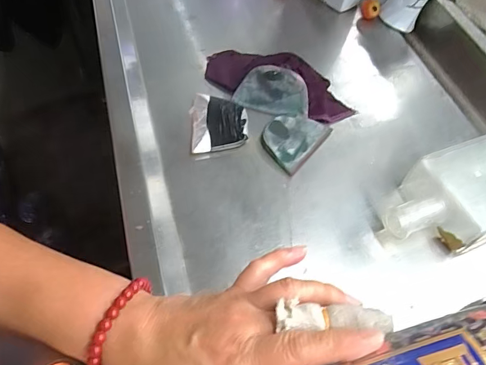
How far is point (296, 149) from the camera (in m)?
0.44
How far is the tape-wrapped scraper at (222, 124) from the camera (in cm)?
44.7
